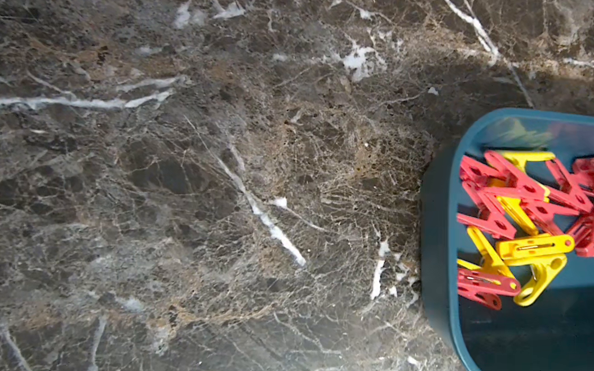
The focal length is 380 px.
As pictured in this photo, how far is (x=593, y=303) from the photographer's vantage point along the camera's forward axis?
28.1cm

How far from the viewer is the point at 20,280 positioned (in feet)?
0.794

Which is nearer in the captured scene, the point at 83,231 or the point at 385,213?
the point at 83,231

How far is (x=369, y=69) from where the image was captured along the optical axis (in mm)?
277

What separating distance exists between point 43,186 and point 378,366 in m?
0.227

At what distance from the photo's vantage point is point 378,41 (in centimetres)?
28.0

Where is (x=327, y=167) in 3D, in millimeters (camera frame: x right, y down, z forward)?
(23, -12, 267)

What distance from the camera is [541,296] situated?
0.276m

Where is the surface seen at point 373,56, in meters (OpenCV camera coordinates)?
(0.058, -0.092, 0.279)

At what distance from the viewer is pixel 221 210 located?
257mm

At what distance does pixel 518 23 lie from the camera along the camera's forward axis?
0.299 meters

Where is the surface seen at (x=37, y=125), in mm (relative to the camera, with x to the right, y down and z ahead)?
(-140, -32, 250)

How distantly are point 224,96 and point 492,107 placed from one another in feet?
0.684

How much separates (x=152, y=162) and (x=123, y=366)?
0.110m

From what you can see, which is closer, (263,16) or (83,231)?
(83,231)

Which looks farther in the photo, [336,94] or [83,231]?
[336,94]

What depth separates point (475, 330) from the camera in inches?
10.35

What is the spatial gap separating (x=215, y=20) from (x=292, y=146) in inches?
3.62

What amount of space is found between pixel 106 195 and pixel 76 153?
0.027 meters

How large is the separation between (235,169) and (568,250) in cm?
25.7

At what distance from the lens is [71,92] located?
0.830 feet
